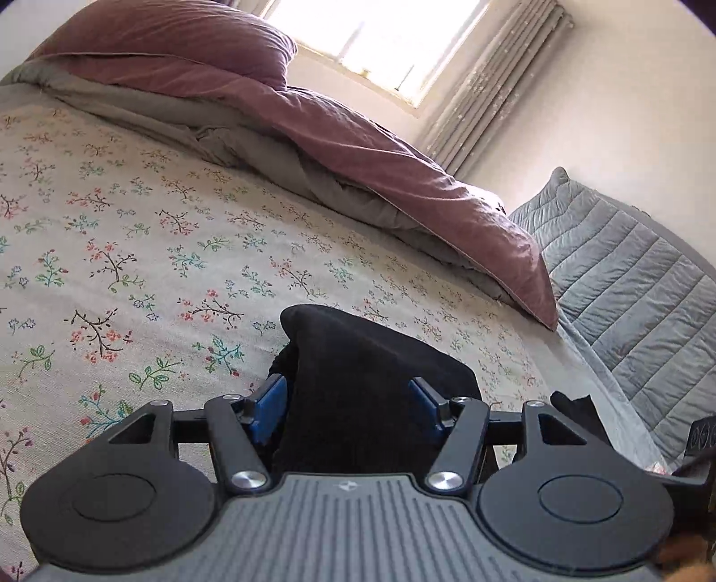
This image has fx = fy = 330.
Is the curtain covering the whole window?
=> No, it is drawn to the side and the window is uncovered.
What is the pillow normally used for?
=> Resting the head on
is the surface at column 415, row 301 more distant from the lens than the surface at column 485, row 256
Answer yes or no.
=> No
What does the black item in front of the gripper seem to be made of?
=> Soft fabric
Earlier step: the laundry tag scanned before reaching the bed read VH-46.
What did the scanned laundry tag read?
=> The laundry tag read VH-46.
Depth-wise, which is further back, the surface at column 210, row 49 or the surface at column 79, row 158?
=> surface at column 210, row 49
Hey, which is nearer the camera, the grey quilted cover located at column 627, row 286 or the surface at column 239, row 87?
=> surface at column 239, row 87
